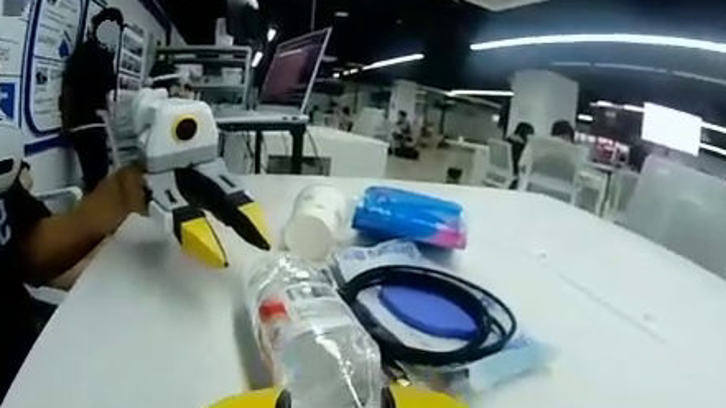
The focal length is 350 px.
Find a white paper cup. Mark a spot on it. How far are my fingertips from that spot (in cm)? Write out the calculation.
Where the fingertips would meet: at (359, 378), depth ≈ 12.8 cm
White paper cup: at (321, 208), depth ≈ 37.6 cm
Forward = object depth − fingertip depth = 37.6 − 12.8 = 24.8 cm
Right of the fingertips ≈ -2.1 cm
Down from the fingertips ≈ -8.4 cm
Distance = √(forward² + right² + down²) = √(24.8² + (-2.1)² + (-8.4)²) = 26.3 cm
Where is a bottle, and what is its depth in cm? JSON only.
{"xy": [321, 352], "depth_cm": 16.5}
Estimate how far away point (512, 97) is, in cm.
449.0
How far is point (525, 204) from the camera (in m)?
0.83
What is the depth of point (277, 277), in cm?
22.3
